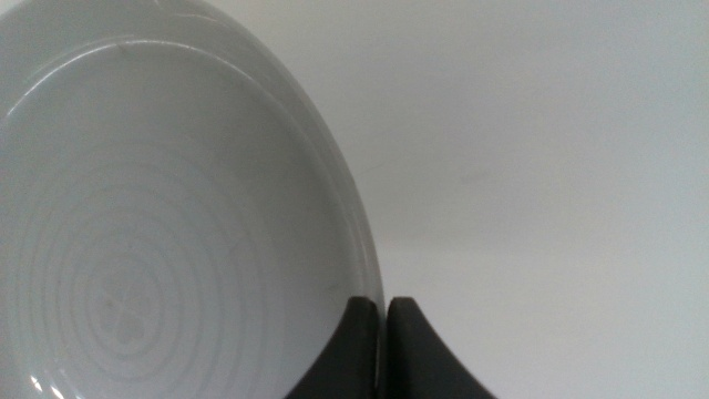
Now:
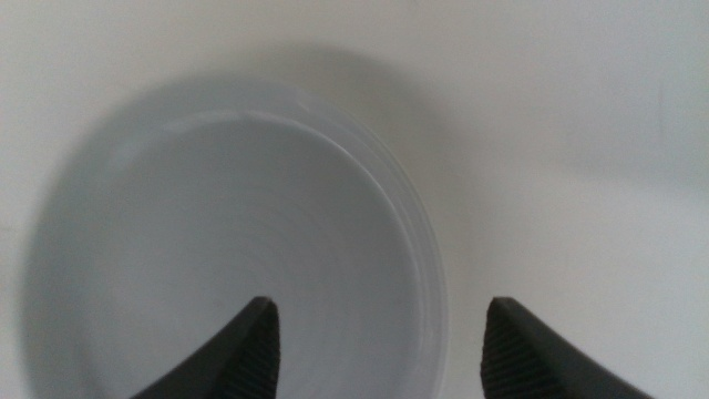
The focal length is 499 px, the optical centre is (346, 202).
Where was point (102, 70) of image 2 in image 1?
out of view
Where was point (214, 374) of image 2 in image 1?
on the gripper
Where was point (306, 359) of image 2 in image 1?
out of view
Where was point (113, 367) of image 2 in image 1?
out of view
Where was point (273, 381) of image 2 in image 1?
on the gripper
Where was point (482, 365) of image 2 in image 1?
on the gripper
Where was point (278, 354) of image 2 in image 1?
on the gripper
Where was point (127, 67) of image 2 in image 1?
out of view
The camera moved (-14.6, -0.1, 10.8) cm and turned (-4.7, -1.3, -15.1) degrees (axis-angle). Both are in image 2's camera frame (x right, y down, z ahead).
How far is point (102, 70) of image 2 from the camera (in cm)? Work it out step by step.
Match in image 1: out of view, so can't triangulate
Depth by eye ~ 24.9 cm
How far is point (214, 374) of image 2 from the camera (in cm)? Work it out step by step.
Match in image 1: it moves with the camera, so can't triangulate
Depth by eye ~ 8.2 cm
